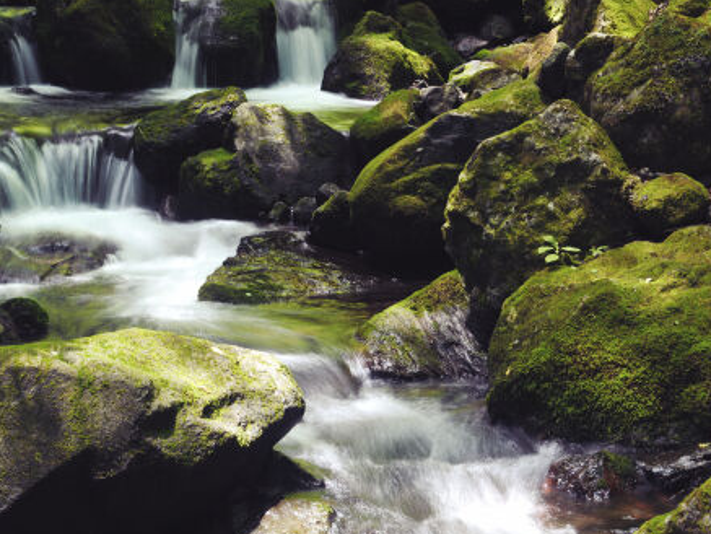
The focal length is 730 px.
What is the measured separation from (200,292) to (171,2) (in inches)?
378

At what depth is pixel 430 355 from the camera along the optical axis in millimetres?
6437

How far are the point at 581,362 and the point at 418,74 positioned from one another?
10893 millimetres

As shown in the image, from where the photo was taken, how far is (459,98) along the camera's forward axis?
10469 millimetres

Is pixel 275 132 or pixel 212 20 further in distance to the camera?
pixel 212 20

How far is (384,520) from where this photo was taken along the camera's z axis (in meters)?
4.46

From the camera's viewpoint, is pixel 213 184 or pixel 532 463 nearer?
pixel 532 463

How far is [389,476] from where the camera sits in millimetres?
4997

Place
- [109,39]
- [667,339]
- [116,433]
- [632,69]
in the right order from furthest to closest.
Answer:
[109,39] > [632,69] > [667,339] > [116,433]

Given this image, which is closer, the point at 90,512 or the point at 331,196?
the point at 90,512

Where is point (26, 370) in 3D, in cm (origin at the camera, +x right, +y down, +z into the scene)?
(-177, 55, 393)

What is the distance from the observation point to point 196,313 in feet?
25.4

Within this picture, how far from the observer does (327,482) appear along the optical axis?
4.79m

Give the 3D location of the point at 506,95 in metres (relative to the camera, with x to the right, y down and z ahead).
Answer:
(1.73, -1.96, 8.23)

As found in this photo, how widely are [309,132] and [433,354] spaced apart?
5.66 meters

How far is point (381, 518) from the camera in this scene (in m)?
4.48

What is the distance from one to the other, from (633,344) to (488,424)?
1239mm

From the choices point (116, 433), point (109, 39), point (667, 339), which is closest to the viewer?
point (116, 433)

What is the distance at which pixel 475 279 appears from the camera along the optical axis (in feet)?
21.1

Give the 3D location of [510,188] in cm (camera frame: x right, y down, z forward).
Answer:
(136, -69, 636)

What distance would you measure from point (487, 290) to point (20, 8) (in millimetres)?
14566

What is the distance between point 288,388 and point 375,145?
22.1 feet

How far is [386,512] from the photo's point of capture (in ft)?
15.0
